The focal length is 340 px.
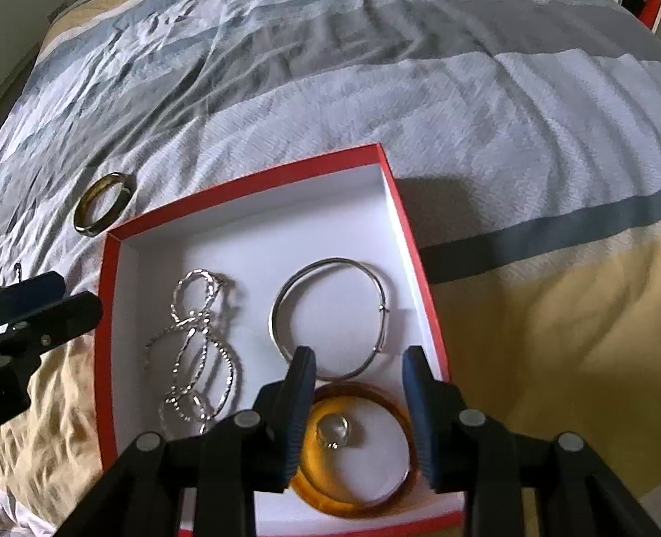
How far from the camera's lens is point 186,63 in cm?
35.9

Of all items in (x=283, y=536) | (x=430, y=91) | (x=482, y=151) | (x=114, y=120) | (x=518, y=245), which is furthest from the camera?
(x=114, y=120)

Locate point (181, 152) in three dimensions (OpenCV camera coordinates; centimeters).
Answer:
(-13.9, -10.6, 27.7)

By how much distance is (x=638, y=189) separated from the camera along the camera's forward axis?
0.536 ft

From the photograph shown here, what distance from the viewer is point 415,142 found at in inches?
8.73

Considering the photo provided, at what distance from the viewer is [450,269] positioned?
186mm

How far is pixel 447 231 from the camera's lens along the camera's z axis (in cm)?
19.4

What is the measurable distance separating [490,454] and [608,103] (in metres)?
0.313

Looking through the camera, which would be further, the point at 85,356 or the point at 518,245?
the point at 85,356

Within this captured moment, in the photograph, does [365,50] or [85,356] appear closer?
[85,356]

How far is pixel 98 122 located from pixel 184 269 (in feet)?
1.076

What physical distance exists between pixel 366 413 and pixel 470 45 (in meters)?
0.330

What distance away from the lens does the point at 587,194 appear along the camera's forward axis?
0.575 ft

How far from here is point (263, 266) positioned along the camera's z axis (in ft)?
0.700

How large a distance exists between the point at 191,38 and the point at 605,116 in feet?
1.812

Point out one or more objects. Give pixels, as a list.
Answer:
- thin silver bangle (331, 315)
- silver chain necklace (197, 337)
- small ring (334, 430)
- amber bangle (392, 496)

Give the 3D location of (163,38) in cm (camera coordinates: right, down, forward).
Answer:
(-30.6, -40.3, 43.6)

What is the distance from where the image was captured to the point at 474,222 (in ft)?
0.628
